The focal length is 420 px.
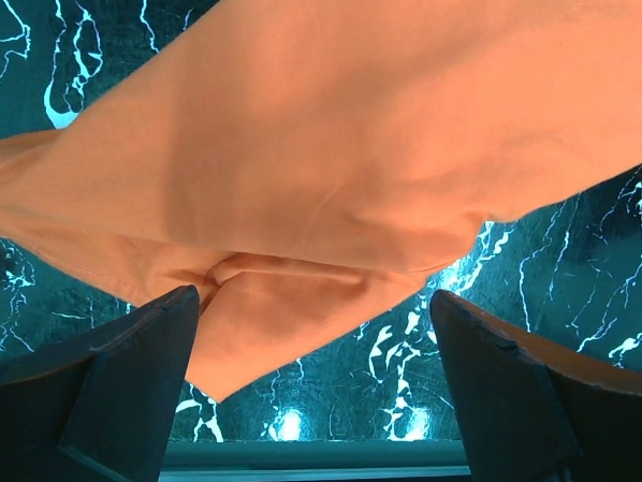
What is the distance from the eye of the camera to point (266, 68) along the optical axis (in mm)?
160

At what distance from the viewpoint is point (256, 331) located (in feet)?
0.634

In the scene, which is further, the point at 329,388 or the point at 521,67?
the point at 329,388

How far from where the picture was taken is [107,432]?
3.40 inches

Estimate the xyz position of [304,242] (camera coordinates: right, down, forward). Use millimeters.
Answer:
(-7, 0, 169)

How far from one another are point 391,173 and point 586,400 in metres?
0.121

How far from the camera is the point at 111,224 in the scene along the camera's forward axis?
16.2 cm

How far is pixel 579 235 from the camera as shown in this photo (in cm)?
25.1

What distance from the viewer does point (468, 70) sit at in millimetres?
171

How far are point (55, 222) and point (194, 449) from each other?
0.164 m

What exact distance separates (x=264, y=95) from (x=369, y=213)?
62 mm

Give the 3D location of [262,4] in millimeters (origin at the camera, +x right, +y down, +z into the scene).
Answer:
(-22, -88, 156)

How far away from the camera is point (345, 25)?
0.526ft

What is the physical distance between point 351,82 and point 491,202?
0.080m

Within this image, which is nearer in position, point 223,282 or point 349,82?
point 349,82

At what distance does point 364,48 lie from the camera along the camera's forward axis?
0.534 ft

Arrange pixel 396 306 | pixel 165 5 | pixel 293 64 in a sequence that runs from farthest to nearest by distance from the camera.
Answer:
pixel 396 306
pixel 165 5
pixel 293 64

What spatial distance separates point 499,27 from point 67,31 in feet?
0.597

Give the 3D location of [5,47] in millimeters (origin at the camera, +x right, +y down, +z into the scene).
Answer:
(-134, -82, 177)

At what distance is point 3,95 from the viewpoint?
0.182m

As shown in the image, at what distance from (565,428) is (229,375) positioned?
15.9 centimetres

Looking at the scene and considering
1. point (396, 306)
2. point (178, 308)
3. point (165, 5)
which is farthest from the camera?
point (396, 306)

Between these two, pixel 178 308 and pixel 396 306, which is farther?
pixel 396 306
